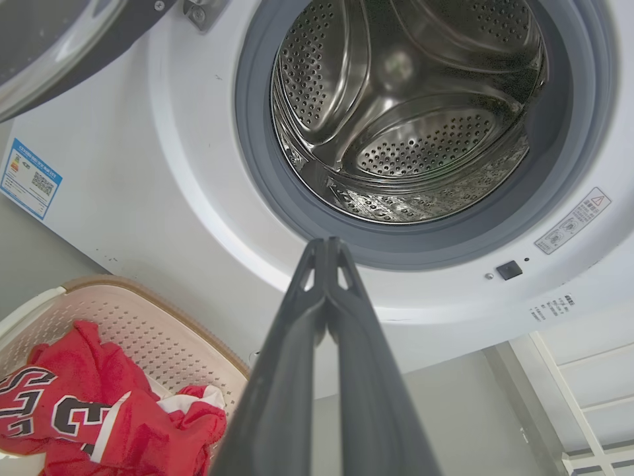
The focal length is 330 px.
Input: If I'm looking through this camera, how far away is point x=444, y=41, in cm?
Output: 56.6 cm.
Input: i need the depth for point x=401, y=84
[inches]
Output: 24.9 in.
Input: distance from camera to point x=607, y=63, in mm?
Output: 236 mm.
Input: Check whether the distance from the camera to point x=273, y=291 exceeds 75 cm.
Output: Nope.
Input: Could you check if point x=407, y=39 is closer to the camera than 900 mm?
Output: Yep.
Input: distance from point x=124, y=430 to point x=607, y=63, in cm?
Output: 58.1 cm.
